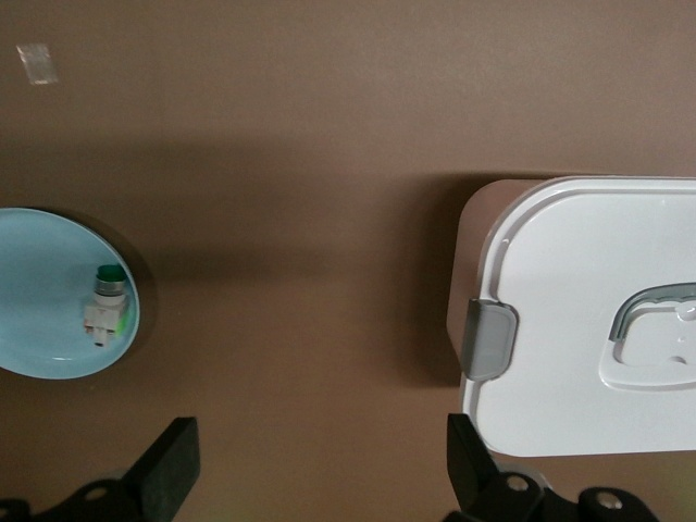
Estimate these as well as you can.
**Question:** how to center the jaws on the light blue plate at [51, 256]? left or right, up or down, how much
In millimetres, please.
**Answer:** 286 millimeters left, 50 millimeters up

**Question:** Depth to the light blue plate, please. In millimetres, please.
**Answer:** 411 millimeters

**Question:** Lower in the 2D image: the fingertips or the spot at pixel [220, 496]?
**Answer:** the spot at pixel [220, 496]

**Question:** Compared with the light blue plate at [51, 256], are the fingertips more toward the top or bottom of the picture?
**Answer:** bottom

